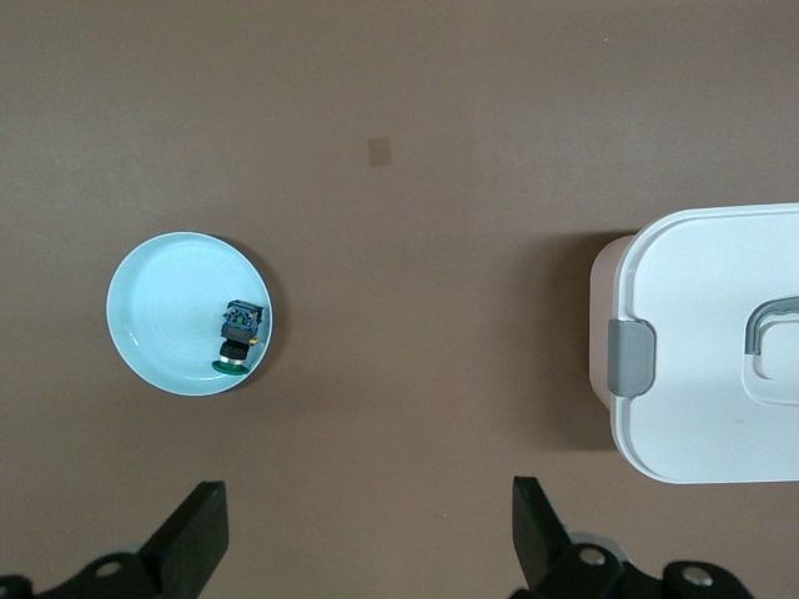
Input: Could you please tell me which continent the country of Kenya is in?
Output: Kenya is in Africa.
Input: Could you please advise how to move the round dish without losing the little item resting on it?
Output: Keep it level and move slowly.
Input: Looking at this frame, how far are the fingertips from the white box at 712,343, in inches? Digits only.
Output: 14
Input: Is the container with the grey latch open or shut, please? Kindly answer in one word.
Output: Shut
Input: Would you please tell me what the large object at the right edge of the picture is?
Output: It is a white container with a lid and grey fittings.
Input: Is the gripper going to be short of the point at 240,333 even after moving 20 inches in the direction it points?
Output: No
